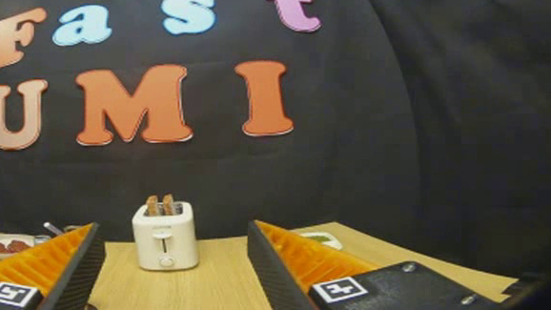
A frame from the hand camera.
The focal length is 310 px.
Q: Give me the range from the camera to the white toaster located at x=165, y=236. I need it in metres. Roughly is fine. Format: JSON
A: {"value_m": 0.59}
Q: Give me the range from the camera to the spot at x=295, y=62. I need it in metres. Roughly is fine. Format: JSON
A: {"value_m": 0.95}
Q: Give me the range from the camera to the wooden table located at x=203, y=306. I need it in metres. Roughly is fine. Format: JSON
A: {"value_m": 0.48}
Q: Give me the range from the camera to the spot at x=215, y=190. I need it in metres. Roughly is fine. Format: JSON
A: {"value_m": 0.93}
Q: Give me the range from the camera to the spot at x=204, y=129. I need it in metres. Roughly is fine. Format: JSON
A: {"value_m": 0.92}
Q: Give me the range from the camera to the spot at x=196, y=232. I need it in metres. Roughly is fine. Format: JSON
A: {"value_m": 0.93}
